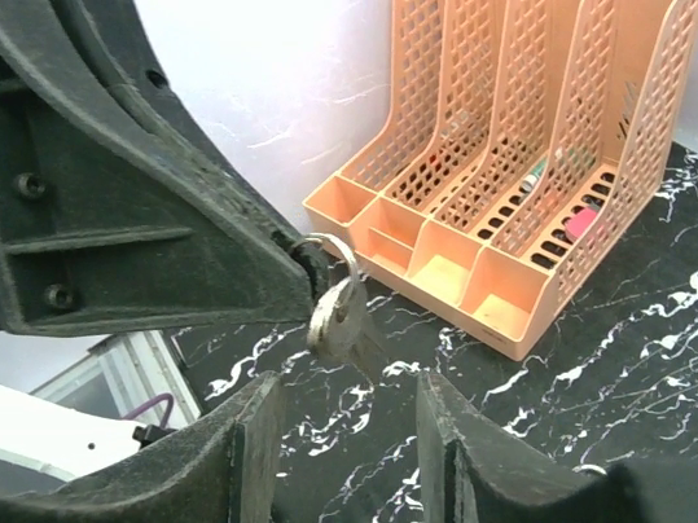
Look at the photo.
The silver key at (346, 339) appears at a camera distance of 0.139 m.
